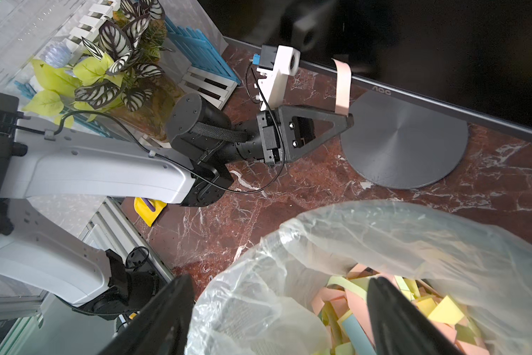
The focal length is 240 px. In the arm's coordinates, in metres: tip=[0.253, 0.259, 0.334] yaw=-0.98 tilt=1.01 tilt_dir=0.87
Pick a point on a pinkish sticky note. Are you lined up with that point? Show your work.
Pinkish sticky note: at (357, 304)
Where the gripper would land if it went straight down: (366, 286)
Offset right in the picture ≈ -0.006 m
Offset up in the picture ≈ -0.019 m
Picture right, in the arm's axes = (cos(yaw), sin(yaw)) = (cos(-0.98), sin(-0.98)) = (0.557, -0.830)
Picture up, in the arm's axes = (-sin(yaw), cos(yaw)) = (0.830, 0.557)
Move = offset right × picture right + offset up × picture up = -0.006 × (0.557, -0.830) + (-0.019) × (0.830, 0.557) = (-0.019, -0.006) m
Target = tip + move = (0.253, 0.259) + (-0.019, -0.006) = (0.234, 0.253) m
Length of the move = √((-0.019)² + (-0.006)²) = 0.01992 m
Lined up (within 0.02 m)? 0.01992 < 0.02, so yes
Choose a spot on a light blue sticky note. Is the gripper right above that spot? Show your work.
Light blue sticky note: at (362, 338)
Where the gripper would land if it went straight down: (366, 286)
Offset right in the picture ≈ -0.006 m
Offset up in the picture ≈ -0.050 m
Picture right, in the arm's axes = (cos(yaw), sin(yaw)) = (cos(-0.98), sin(-0.98)) = (0.557, -0.830)
Picture up, in the arm's axes = (-sin(yaw), cos(yaw)) = (0.830, 0.557)
Move = offset right × picture right + offset up × picture up = -0.006 × (0.557, -0.830) + (-0.050) × (0.830, 0.557) = (-0.045, -0.023) m
Target = tip + move = (0.253, 0.259) + (-0.045, -0.023) = (0.208, 0.236) m
Length of the move = √((-0.045)² + (-0.023)²) = 0.051 m
Lined up (within 0.02 m)? 0.051 ≥ 0.02, so no
